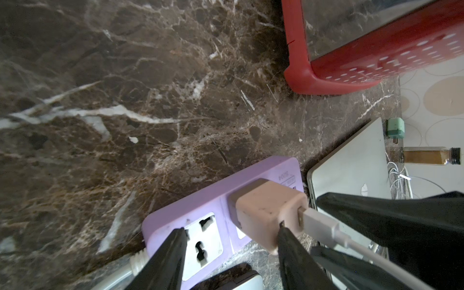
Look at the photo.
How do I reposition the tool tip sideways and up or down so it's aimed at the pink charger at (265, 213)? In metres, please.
Right 0.022 m, up 0.008 m.

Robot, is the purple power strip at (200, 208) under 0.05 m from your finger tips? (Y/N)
Y.

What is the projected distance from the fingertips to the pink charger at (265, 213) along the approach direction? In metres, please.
0.009 m.

